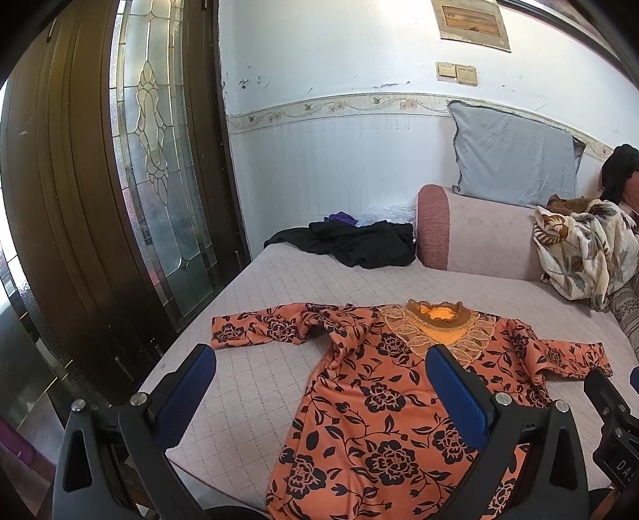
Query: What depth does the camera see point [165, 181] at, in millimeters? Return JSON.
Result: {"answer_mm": 779}
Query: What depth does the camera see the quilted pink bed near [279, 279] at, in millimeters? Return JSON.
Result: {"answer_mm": 721}
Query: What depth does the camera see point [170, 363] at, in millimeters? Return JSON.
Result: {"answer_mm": 446}
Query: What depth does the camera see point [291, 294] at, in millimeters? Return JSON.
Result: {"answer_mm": 653}
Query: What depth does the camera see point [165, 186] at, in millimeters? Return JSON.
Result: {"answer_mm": 786}
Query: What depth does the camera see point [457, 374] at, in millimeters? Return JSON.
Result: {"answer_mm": 76}
